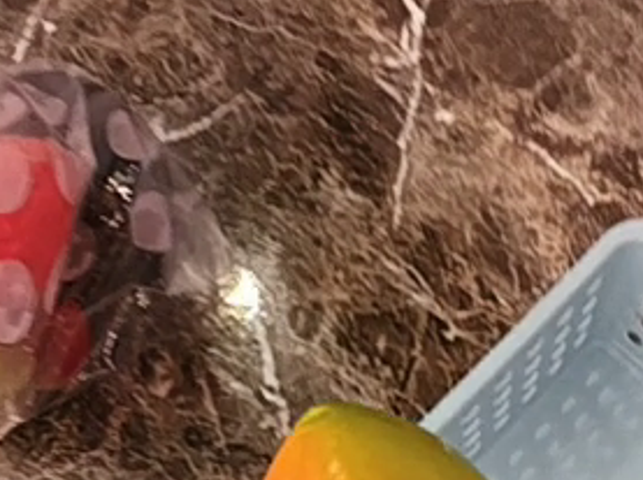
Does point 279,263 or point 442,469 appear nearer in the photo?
point 442,469

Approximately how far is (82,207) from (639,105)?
0.836 ft

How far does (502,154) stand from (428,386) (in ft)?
0.374

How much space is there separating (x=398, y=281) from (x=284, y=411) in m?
0.072

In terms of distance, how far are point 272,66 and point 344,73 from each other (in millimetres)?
38

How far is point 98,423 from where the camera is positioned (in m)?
0.326

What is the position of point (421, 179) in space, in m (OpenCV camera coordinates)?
(0.044, -0.027, 0.355)

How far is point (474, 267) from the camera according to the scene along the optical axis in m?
0.332

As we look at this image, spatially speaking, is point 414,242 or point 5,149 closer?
point 5,149

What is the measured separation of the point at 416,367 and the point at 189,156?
15.2 cm

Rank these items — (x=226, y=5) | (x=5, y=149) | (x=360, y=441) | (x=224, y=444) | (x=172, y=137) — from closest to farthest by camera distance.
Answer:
(x=360, y=441)
(x=5, y=149)
(x=224, y=444)
(x=172, y=137)
(x=226, y=5)

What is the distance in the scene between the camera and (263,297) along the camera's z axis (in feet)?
1.116

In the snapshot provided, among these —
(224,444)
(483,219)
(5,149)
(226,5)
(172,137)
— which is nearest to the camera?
(5,149)

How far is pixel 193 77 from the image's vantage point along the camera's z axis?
403mm

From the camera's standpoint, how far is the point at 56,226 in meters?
0.261

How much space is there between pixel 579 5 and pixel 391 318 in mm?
198

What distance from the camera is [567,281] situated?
0.235m

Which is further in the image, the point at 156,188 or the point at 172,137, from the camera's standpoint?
the point at 172,137

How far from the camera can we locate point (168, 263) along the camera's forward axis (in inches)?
13.18

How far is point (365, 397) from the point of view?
12.35 inches

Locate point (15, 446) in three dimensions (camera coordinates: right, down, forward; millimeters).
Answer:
(-137, 89, 327)

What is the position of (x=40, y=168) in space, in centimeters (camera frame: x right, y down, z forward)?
(-9.4, -2.6, 25.7)

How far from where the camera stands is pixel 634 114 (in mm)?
355
